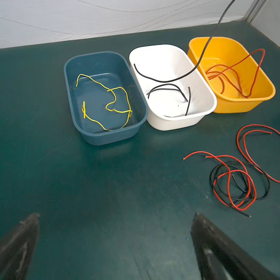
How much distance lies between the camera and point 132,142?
14.80 inches

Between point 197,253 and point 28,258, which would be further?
point 197,253

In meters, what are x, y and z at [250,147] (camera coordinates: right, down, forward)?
(0.258, 0.016, 0.427)

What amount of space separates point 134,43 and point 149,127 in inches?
13.54

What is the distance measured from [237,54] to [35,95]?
0.614 m

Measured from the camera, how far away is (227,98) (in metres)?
0.401

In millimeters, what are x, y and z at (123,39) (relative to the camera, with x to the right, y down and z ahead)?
(-65, -350, 574)

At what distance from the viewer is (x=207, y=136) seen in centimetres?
42.1

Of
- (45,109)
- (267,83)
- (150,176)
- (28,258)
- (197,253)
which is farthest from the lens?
(267,83)

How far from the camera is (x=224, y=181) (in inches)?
14.64

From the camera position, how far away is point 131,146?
371mm

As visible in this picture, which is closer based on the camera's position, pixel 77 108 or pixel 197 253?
pixel 197 253

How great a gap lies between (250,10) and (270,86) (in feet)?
1.768

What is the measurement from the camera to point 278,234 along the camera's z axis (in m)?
0.342

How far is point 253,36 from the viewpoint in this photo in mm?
692

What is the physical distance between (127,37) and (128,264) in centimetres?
64.0

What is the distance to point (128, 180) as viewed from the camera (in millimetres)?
332
